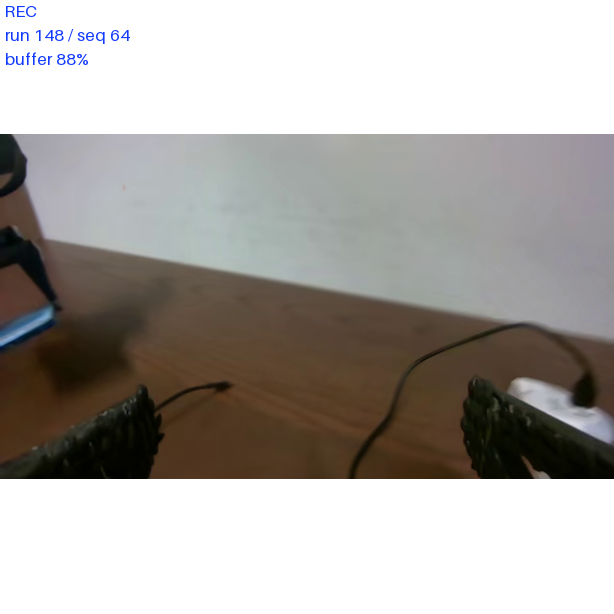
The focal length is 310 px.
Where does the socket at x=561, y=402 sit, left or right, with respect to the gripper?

right

